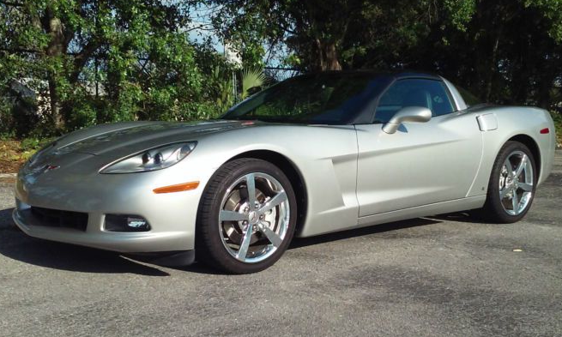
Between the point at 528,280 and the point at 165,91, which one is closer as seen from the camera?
the point at 528,280

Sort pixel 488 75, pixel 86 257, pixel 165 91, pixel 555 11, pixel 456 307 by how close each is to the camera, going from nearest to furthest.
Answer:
pixel 456 307 → pixel 86 257 → pixel 165 91 → pixel 555 11 → pixel 488 75

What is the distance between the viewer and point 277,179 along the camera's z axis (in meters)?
4.07

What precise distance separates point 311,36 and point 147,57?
5366 millimetres

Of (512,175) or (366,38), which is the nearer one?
(512,175)

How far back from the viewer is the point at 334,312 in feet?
11.0

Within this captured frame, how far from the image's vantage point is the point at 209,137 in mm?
3905

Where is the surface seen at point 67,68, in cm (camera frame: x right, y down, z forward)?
(-324, -152, 1010)

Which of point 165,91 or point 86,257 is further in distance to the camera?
point 165,91

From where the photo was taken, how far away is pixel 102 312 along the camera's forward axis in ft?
10.8

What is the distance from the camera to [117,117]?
990 centimetres

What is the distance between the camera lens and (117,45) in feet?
32.3

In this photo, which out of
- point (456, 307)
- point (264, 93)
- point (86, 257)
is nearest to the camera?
point (456, 307)

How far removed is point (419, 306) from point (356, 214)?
1.09m

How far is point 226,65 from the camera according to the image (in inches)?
438

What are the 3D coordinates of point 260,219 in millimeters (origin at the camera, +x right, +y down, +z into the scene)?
(-125, 308, 4030)

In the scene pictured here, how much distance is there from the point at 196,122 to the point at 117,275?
4.10 feet

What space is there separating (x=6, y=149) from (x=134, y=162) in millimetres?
6463

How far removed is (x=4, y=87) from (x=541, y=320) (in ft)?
29.2

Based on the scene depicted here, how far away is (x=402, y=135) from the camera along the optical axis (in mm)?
4766

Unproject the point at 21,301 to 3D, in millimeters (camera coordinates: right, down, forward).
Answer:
(-1345, 688, 3447)

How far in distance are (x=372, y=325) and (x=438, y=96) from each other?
2755mm

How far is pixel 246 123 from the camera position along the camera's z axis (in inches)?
178
